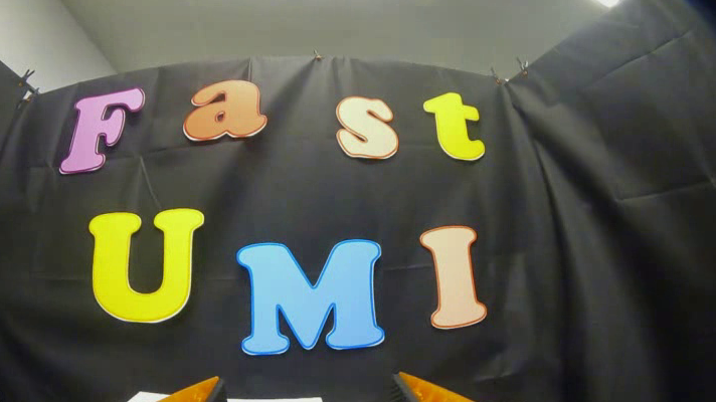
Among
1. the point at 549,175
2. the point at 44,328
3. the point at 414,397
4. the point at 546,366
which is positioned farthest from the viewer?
the point at 549,175

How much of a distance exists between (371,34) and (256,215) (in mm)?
1838

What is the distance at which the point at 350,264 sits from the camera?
0.78m

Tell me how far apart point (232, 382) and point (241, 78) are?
95.1 cm

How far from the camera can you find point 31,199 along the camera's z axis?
1.864 ft

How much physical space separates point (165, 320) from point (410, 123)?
0.92 m

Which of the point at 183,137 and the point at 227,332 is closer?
the point at 227,332

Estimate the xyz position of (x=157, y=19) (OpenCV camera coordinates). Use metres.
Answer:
(-1.184, -1.420, 1.479)

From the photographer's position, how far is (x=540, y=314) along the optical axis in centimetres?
81.0

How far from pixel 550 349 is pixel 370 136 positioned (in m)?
0.90

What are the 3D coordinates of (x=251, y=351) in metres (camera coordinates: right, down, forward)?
(-0.235, 0.388, 0.637)

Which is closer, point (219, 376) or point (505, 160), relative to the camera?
point (219, 376)

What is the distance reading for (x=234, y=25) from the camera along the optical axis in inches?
68.24

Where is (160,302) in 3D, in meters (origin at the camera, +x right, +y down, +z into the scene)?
(-0.443, 0.251, 0.599)

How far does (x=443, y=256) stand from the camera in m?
0.85

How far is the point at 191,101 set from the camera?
807 mm

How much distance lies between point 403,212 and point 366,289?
254 mm

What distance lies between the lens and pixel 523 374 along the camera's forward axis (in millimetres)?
745

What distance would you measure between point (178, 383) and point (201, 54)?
228.6 cm

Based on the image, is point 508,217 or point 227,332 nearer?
point 227,332

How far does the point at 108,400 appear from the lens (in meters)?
0.46

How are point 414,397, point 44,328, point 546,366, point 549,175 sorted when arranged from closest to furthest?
1. point 414,397
2. point 44,328
3. point 546,366
4. point 549,175

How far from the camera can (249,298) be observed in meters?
0.68
